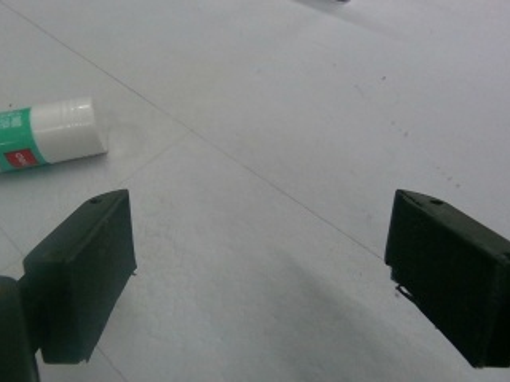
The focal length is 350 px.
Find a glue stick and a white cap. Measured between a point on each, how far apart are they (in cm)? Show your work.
Glue stick: at (15, 139), depth ≈ 14.2 cm
White cap: at (69, 134), depth ≈ 14.7 cm
Gap across the image ≈ 2.0 cm
Depth gap = 14.7 - 14.2 = 0.5 cm
Straight-line distance = √(gap across the image² + depth gap²) = √(2.0² + 0.5²) = 2.1 cm
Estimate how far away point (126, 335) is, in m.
0.121
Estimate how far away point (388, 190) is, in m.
0.158
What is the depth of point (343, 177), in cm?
16.1
